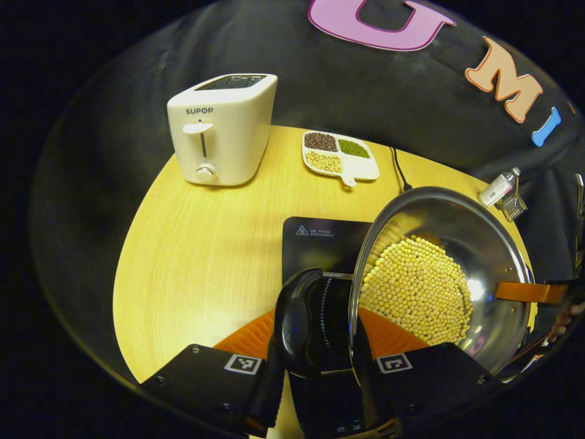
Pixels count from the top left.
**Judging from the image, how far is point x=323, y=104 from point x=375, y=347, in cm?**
46.9 cm.

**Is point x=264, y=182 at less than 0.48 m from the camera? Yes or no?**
Yes.

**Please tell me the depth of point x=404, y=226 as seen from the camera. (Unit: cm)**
17.5 cm.

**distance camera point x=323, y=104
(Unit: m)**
0.362 m.

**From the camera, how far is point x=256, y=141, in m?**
0.249 m.

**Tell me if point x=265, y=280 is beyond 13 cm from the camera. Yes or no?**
Yes.

